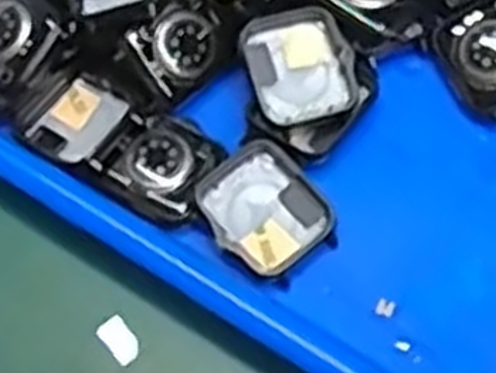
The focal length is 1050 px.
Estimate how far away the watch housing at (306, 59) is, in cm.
38.5
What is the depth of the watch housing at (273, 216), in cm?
36.6
